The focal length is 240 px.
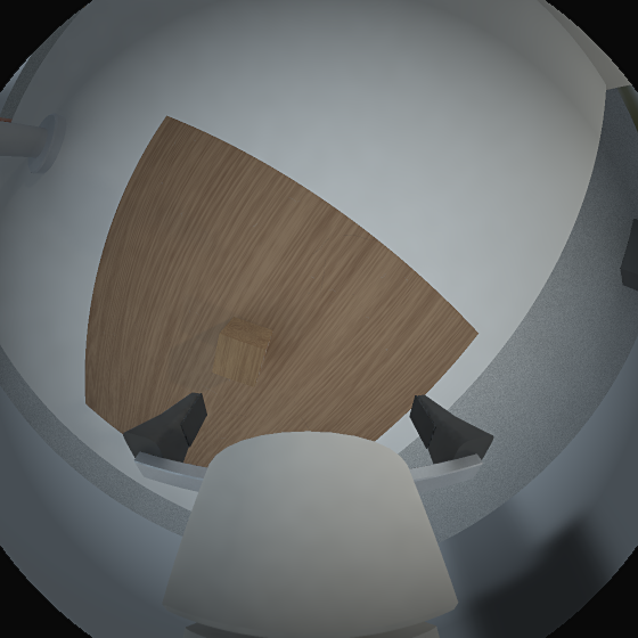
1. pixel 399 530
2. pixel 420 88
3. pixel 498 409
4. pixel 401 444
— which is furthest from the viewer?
pixel 498 409

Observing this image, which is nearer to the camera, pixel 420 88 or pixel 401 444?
pixel 420 88

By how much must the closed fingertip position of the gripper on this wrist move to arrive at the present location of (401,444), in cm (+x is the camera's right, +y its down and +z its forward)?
(11.7, 12.7, 17.6)

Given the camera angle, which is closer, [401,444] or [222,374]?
[222,374]

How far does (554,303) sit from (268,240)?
73.84 inches

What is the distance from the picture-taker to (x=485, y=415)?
4.566 ft

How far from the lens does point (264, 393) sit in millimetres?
247

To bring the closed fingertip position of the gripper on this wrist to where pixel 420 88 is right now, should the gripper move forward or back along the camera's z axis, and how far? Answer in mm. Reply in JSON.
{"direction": "forward", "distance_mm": 31}

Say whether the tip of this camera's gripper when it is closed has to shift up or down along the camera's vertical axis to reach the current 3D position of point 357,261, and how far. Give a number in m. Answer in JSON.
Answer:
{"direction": "up", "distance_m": 0.092}

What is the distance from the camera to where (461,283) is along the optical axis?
21.0 centimetres

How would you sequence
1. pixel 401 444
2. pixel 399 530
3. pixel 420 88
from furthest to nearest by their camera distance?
1. pixel 401 444
2. pixel 420 88
3. pixel 399 530

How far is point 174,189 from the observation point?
172 mm

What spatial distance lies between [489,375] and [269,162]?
5.389ft

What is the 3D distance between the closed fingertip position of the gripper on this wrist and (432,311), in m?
0.167

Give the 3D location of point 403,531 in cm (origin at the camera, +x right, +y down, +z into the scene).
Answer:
(1.5, 3.9, 3.0)

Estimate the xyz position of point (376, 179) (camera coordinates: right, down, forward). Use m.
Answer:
(0.048, -0.117, 0.177)

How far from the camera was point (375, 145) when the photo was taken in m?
0.166

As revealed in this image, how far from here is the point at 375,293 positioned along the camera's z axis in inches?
8.34

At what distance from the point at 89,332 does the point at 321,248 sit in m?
0.313

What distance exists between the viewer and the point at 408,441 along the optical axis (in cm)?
28.4

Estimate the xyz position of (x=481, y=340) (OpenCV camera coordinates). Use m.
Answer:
(0.184, 0.024, 0.233)

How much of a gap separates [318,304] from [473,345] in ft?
0.593

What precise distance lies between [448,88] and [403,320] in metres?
0.249

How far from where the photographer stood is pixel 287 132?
16.1 cm

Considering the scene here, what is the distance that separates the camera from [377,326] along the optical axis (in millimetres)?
223

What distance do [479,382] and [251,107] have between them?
1658 mm
